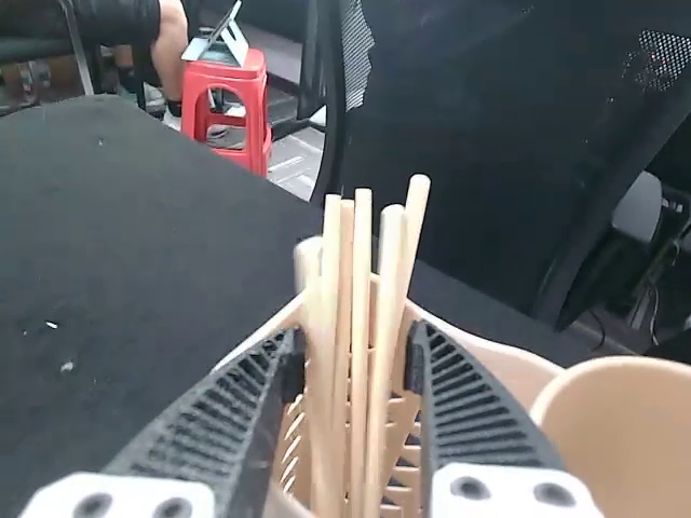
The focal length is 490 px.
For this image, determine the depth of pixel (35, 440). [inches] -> Around 9.8 inches.
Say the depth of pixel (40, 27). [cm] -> Around 121.7 centimetres.
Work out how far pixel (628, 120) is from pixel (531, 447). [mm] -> Around 498 millimetres.
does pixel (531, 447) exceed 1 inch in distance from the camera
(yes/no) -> Yes.
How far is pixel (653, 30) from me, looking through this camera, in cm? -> Around 42.9 centimetres.
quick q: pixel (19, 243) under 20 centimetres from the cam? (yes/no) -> No.
